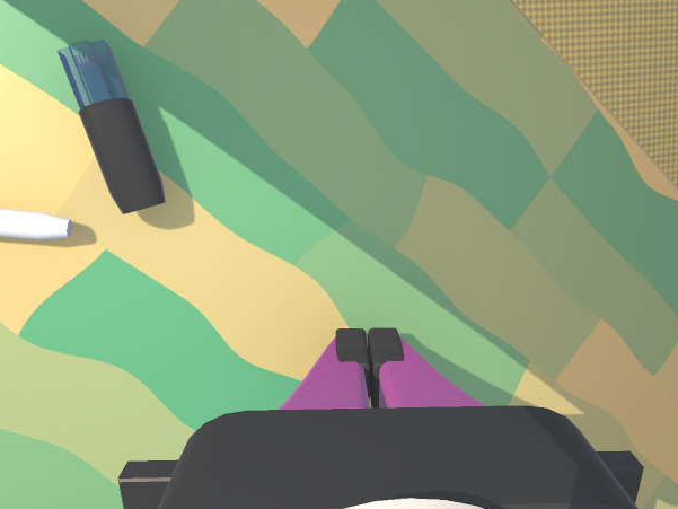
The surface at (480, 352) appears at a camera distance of 17.4 centimetres.
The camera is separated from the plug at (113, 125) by 12.4 centimetres.
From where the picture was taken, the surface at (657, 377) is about 19.5 centimetres away.
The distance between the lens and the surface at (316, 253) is 15.3 centimetres.
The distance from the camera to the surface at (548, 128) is 16.5 centimetres.
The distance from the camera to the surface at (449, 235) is 16.3 centimetres.
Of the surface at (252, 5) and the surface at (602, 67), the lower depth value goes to the surface at (252, 5).
